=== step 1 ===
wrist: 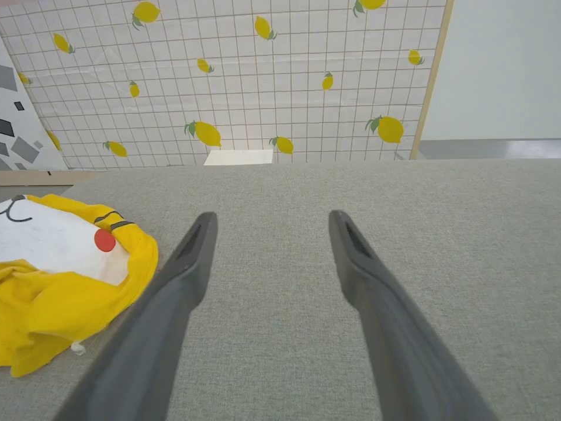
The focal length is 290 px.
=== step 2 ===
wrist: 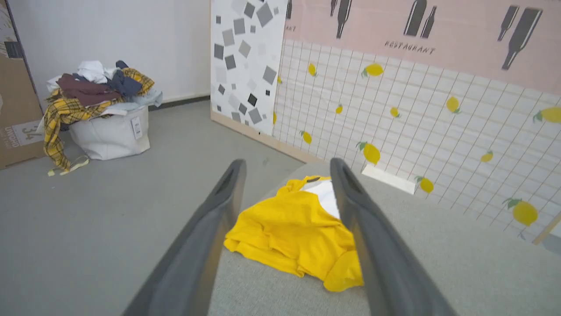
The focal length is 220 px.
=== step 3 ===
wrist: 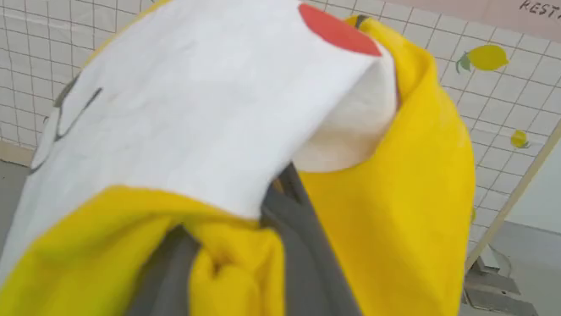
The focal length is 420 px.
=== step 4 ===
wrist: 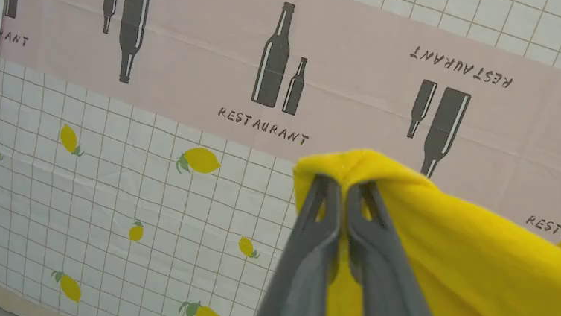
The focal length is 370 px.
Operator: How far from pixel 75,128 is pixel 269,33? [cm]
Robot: Close to 43.9 cm.
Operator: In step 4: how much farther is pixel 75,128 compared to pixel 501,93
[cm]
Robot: Depth difference is 21.3 cm.
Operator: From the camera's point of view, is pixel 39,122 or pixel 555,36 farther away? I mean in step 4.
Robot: Pixel 39,122 lies farther out.
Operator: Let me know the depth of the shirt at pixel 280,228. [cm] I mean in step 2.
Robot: The shirt at pixel 280,228 sits about 32.5 cm away.
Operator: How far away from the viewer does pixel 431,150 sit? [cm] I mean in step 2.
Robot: It's about 84.9 cm away.
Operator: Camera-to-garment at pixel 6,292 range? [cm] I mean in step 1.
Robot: It's about 20.7 cm away.
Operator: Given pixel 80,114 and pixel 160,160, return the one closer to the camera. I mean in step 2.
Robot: The nearer one is pixel 80,114.
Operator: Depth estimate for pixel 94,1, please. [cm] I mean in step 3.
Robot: About 73.6 cm from the camera.
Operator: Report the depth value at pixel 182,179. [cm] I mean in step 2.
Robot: Pixel 182,179 sits about 100.4 cm away.
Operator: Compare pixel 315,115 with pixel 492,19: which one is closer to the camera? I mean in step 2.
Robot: Pixel 492,19 is nearer.
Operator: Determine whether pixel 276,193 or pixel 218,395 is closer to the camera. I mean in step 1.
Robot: Pixel 218,395 is in front.
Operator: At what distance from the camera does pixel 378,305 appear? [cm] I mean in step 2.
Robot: Estimated at 5.5 cm.
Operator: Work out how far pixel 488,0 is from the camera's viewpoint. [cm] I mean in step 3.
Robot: Roughly 71.7 cm from the viewpoint.
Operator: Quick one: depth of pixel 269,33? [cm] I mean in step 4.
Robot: Roughly 62.3 cm from the viewpoint.
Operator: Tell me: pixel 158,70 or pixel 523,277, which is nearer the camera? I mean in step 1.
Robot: That's pixel 523,277.
